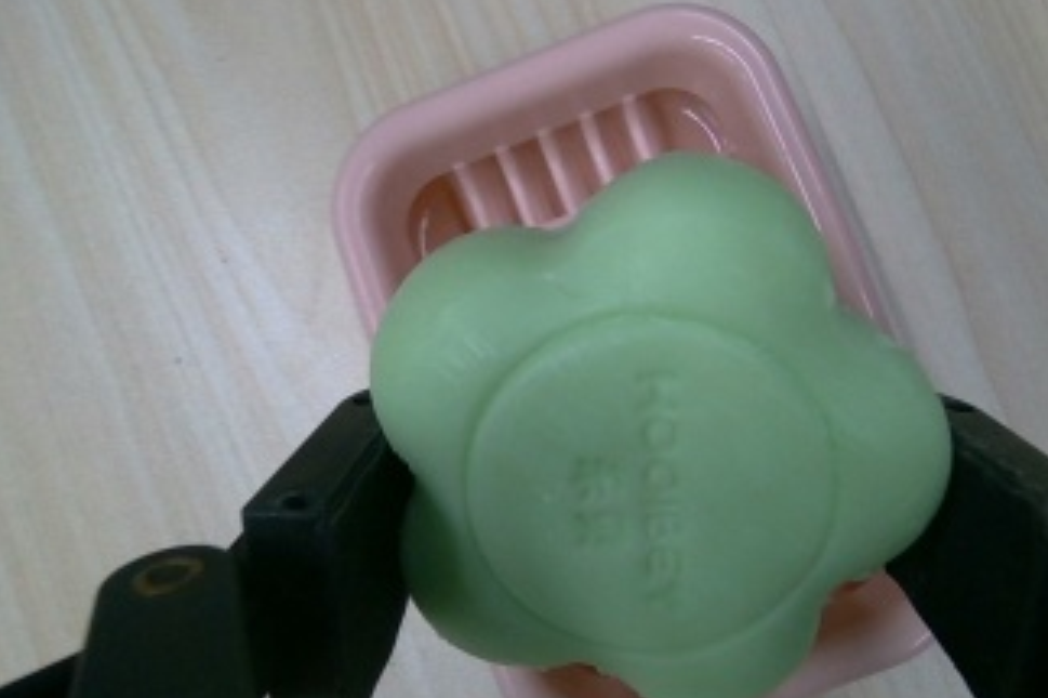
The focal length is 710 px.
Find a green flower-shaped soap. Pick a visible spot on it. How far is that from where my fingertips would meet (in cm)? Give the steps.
Where the fingertips would meet: pixel (635, 414), depth ≈ 11.2 cm
Green flower-shaped soap: pixel (670, 433), depth ≈ 6.8 cm
Ahead = object depth − fingertip depth = 6.8 − 11.2 = -4.4 cm
Right of the fingertips ≈ 0.0 cm
Down from the fingertips ≈ -0.1 cm
Total distance = √(ahead² + right² + down²) = √((-4.4)² + 0.0² + (-0.1)²) = 4.4 cm
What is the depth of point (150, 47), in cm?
16.6
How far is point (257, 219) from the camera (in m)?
0.16
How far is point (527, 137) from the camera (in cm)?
13.1
